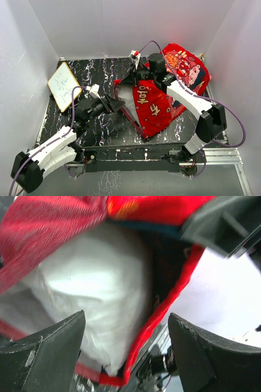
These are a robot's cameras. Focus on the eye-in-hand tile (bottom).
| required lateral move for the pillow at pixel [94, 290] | left |
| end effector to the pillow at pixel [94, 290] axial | 4.7 cm |
